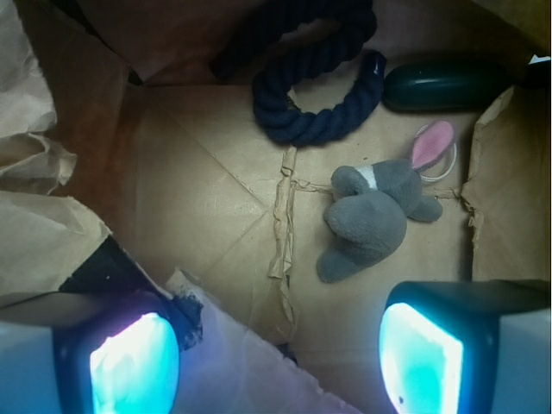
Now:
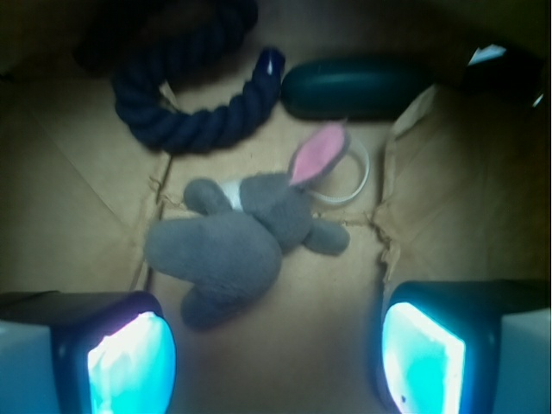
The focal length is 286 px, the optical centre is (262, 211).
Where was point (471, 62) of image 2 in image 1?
[531, 62]
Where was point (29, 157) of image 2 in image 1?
[174, 152]
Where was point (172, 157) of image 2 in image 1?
[297, 149]
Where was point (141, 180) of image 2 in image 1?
[273, 168]
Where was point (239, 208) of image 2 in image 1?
[375, 187]
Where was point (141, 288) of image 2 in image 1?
[284, 254]
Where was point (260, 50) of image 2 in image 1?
[364, 54]
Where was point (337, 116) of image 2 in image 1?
[428, 109]
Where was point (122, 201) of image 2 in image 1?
[259, 186]
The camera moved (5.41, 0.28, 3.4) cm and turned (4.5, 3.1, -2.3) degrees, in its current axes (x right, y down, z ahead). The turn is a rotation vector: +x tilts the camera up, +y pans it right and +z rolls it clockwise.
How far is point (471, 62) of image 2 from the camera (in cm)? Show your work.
Same point in image 1: (531, 62)
Lens distortion: too large to triangulate
Depth ≈ 12.9 cm
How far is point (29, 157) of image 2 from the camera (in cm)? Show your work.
Same point in image 1: (174, 152)
Lens distortion: too large to triangulate
Depth ≈ 13.0 cm
